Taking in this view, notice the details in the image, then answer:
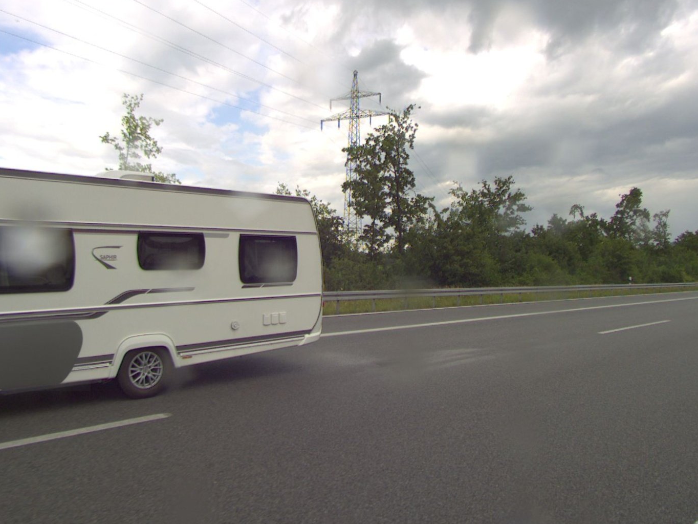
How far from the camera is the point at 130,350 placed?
567 centimetres

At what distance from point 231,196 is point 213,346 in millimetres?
1905

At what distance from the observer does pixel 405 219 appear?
123 ft

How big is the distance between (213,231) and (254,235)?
0.62 m

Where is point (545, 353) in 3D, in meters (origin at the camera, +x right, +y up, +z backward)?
(3.59, -1.62, -9.70)

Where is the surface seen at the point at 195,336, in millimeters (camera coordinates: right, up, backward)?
(-1924, -893, -6187)

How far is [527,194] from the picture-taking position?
146ft

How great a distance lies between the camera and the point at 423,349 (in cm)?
993

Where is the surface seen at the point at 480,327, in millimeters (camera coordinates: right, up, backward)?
(3508, -1678, -13974)

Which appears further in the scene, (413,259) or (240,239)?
(413,259)

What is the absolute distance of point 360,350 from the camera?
9520mm

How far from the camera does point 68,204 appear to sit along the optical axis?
5207mm

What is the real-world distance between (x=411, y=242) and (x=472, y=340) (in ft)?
85.8

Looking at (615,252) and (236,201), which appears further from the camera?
(615,252)

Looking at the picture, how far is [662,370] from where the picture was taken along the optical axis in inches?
319

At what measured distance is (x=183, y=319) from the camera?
6144 mm

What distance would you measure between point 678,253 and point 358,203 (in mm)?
66984

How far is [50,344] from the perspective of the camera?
5039mm

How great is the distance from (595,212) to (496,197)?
3016 centimetres

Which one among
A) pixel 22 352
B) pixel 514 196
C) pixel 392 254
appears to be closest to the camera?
pixel 22 352

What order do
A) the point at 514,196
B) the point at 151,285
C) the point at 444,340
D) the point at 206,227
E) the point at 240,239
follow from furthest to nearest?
the point at 514,196
the point at 444,340
the point at 240,239
the point at 206,227
the point at 151,285

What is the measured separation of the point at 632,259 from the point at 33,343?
190 ft

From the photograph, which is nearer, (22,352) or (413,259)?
(22,352)
